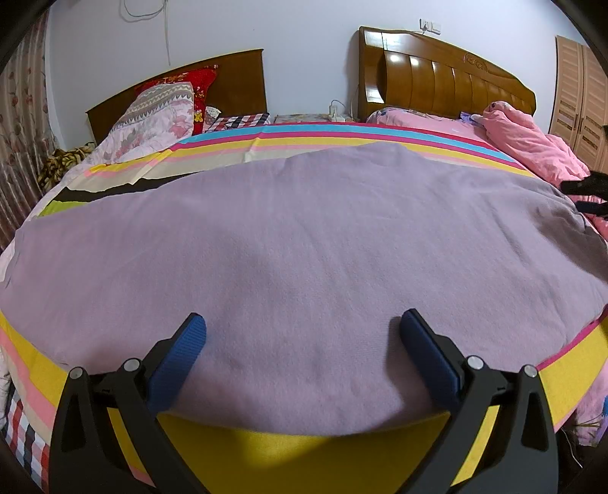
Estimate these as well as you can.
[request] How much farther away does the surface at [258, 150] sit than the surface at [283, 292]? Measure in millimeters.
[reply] 194
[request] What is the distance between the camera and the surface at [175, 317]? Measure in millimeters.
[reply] 115
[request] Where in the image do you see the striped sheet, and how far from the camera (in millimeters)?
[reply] [266, 143], 348 mm
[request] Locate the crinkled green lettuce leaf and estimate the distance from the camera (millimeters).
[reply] No crinkled green lettuce leaf in this image
